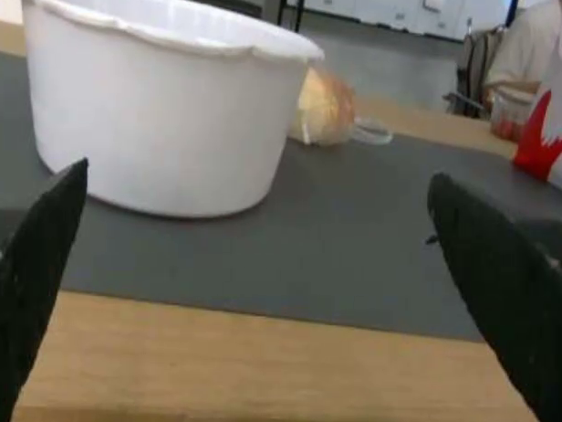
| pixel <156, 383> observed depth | 180 millimeters. |
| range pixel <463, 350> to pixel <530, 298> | 167 millimeters. |
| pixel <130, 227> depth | 259 millimeters. |
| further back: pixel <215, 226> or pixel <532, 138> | Pixel <532, 138>. |
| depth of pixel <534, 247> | 98 millimeters. |
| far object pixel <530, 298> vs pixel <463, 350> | Pixel <463, 350>. |
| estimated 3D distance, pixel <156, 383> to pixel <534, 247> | 140 millimeters. |
